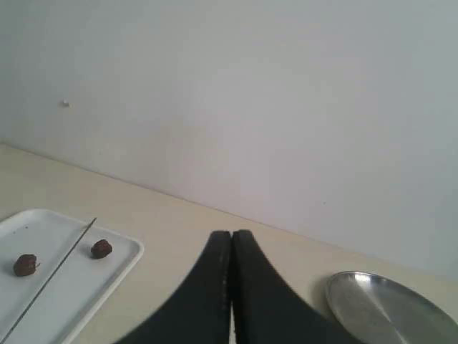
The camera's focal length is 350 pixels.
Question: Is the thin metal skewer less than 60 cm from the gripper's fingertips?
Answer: Yes

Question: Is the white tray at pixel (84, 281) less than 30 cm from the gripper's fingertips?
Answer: No

